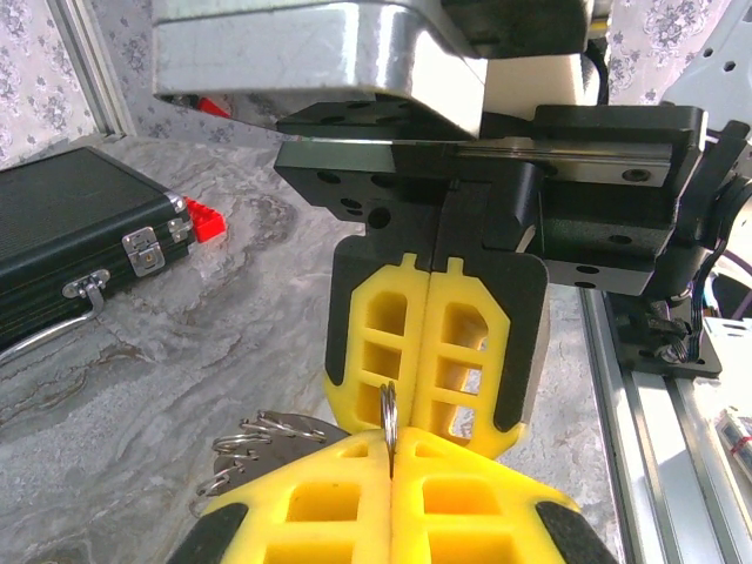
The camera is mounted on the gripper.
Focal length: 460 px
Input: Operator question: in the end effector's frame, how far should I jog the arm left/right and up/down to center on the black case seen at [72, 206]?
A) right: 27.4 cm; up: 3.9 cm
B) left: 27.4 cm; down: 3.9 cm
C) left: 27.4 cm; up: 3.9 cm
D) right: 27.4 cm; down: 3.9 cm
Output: B)
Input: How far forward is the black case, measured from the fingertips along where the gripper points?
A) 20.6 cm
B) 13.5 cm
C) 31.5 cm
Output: C)
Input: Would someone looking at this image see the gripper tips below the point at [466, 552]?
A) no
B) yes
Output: A)
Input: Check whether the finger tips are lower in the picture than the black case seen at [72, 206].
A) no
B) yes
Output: B)
